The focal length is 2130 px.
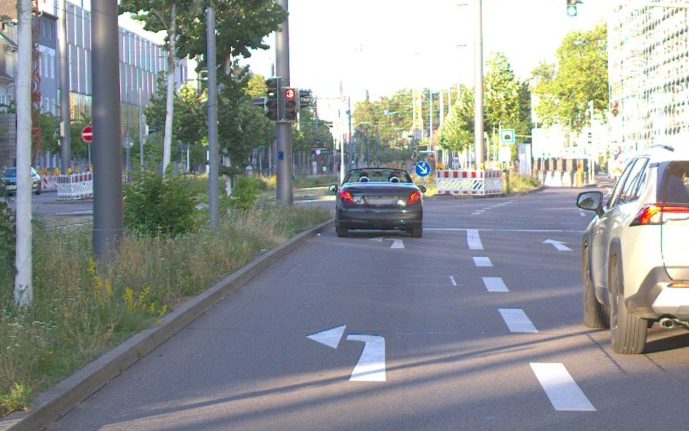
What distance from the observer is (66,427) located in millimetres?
12015

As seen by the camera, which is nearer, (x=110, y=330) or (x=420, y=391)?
(x=420, y=391)

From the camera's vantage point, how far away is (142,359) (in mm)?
15221

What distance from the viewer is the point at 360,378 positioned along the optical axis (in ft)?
49.4

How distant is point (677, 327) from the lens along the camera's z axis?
1566 cm

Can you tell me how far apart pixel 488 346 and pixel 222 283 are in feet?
19.5

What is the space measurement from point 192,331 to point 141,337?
1837mm

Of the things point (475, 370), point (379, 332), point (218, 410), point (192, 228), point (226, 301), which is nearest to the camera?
point (218, 410)

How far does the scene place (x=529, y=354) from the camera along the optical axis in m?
17.1

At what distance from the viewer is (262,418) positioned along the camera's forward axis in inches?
503

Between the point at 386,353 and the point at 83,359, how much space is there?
333 centimetres

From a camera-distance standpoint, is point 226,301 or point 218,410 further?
point 226,301

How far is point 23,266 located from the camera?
1903 cm

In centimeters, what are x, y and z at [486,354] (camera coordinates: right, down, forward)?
(114, 110, 1705)

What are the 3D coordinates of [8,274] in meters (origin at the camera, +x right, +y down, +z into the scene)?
(-3.00, 0.52, 19.10)

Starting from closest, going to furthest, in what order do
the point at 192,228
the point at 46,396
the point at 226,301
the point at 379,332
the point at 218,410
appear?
1. the point at 46,396
2. the point at 218,410
3. the point at 379,332
4. the point at 226,301
5. the point at 192,228

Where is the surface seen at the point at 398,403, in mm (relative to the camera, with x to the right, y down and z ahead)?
(342, 1191, 13570)

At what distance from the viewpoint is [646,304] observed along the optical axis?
1602 cm

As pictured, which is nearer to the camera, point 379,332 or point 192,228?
point 379,332

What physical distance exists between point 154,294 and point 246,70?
18.5 metres

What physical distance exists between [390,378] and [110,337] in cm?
251

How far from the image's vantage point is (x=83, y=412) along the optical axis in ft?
41.0

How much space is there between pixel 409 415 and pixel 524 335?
6.06 metres
